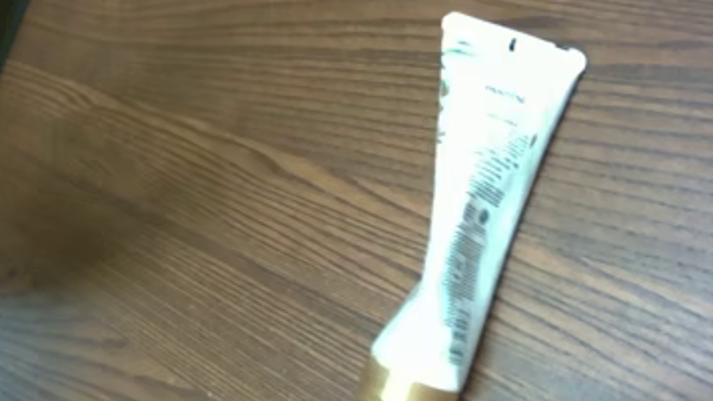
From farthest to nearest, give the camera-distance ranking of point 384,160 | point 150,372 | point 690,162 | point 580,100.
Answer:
point 150,372 → point 384,160 → point 580,100 → point 690,162

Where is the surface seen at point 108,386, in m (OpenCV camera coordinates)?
(-0.175, 0.131, 0.435)

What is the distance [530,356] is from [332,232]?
132 mm

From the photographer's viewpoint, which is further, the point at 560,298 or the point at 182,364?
the point at 182,364

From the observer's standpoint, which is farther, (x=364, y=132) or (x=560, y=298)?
(x=364, y=132)

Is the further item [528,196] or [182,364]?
[182,364]

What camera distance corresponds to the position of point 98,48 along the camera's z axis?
52.5cm

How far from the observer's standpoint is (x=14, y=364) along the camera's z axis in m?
0.479

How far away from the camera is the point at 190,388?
1.335ft

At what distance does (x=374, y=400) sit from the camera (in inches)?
12.45

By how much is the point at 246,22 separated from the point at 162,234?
6.40 inches

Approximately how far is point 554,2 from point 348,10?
0.418ft

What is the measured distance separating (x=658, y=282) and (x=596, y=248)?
0.031m

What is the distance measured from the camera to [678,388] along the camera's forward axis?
30.3cm

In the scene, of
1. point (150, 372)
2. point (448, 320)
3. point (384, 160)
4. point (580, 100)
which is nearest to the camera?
point (448, 320)

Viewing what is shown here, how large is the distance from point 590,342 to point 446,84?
0.143 m

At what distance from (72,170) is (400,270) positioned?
0.293 meters

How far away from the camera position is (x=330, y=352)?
37.4 centimetres

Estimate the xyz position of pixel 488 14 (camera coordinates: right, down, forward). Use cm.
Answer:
(7.4, -10.7, 38.8)

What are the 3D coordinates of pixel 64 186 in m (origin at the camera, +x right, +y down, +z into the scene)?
(-0.236, -0.012, 0.503)

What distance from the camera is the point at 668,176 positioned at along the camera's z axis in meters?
0.327

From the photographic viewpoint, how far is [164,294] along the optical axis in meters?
0.434

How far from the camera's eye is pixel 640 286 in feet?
1.050
